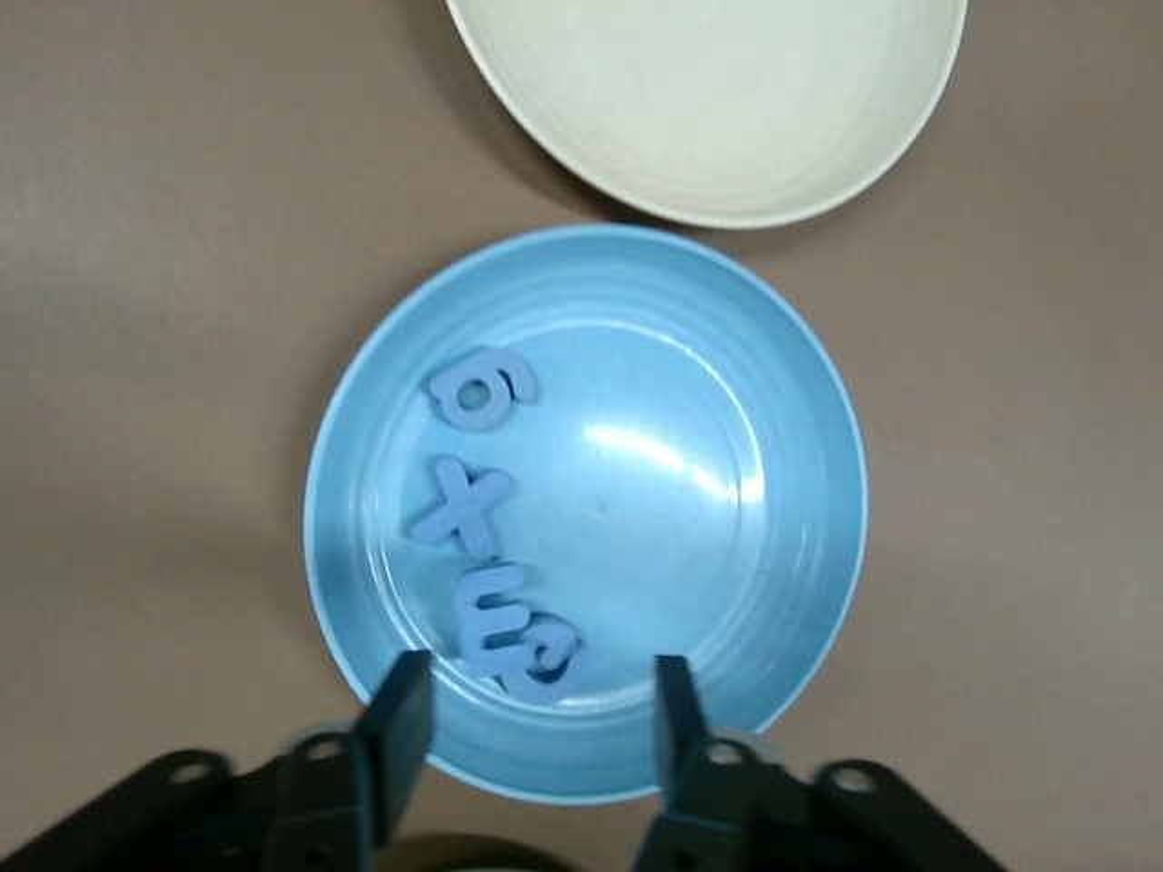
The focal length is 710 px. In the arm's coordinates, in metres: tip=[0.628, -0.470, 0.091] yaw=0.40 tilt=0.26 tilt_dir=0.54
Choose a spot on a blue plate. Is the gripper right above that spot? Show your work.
Blue plate: pixel (780, 527)
Where the gripper would land: (493, 607)
Error right in the image: about 0.112 m
Error up in the image: about 0.022 m
Image right, in the arm's axes = (cos(yaw), sin(yaw)) = (cos(0.40), sin(0.40)) = (0.921, 0.389)
Image up, in the arm's axes = (-sin(yaw), cos(yaw)) = (-0.389, 0.921)
Move = error right * image right + error up * image up = 0.112 * (0.921, 0.389) + 0.022 * (-0.389, 0.921) = (0.095, 0.064) m
Goal = tip + move = (0.628, -0.470) + (0.095, 0.064) = (0.723, -0.406) m
Distance to move = sqrt(0.095^2 + 0.064^2) = 0.115 m
Lined up (within 0.02 m)? 0.115 >= 0.02, so no
